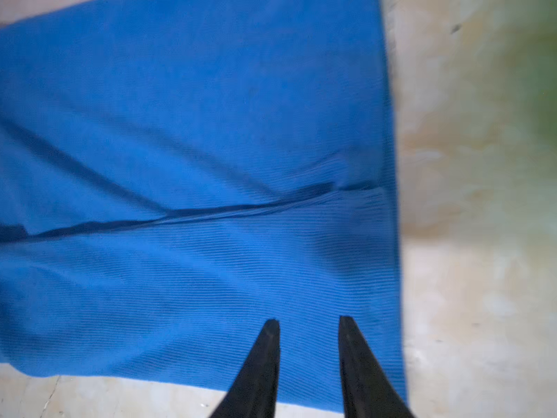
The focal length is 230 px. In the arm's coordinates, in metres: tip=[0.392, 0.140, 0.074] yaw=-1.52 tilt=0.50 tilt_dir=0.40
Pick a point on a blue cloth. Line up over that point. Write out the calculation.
Blue cloth: at (184, 208)
Spot straight below the gripper: (321, 288)
Offset right in the image: about -0.095 m
Offset up in the image: about 0.048 m
Image right, in the arm's axes = (cos(yaw), sin(yaw)) = (cos(-1.52), sin(-1.52)) = (0.051, -0.999)
Image up, in the arm's axes = (-sin(yaw), cos(yaw)) = (0.999, 0.051)
Move = offset right * image right + offset up * image up = -0.095 * (0.051, -0.999) + 0.048 * (0.999, 0.051) = (0.043, 0.097) m
Goal = tip + move = (0.392, 0.140) + (0.043, 0.097) = (0.435, 0.237) m
Distance to move = sqrt(0.043^2 + 0.097^2) = 0.106 m
Lined up already (within 0.02 m)? 0.106 >= 0.02, so no
